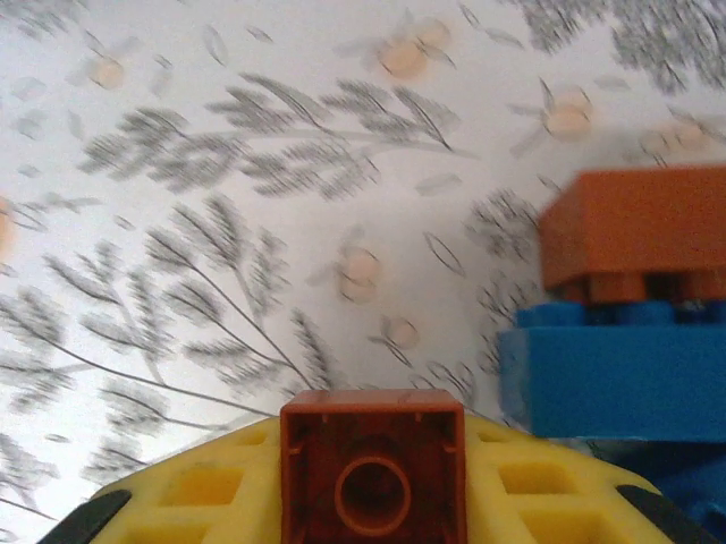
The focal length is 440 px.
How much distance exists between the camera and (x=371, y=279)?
11.5 cm

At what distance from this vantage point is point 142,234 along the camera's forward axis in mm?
124

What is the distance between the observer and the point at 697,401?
7.4 centimetres

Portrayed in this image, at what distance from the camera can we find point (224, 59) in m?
0.13

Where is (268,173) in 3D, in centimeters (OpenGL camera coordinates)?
(-2.7, 2.7, -12.2)

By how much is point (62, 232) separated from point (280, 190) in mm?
65

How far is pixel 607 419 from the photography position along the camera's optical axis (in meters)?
0.07

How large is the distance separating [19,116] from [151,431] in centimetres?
10.4

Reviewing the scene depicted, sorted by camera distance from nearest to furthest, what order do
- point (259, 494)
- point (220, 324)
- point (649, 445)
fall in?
point (259, 494) < point (649, 445) < point (220, 324)

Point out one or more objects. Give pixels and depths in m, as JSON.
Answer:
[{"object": "orange-brown brick", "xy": [373, 448], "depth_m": 0.076}, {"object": "blue brick", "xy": [618, 375], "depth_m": 0.076}]

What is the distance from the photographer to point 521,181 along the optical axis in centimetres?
11.4

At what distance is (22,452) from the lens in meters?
0.12

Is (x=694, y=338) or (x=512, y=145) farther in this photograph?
(x=512, y=145)

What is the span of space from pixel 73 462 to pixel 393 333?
9.1 cm

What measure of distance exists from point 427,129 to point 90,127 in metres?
0.10

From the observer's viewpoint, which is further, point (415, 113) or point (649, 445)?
point (415, 113)

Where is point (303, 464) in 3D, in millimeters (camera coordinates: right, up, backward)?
(-11, -34, -78)

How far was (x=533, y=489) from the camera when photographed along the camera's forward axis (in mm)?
62
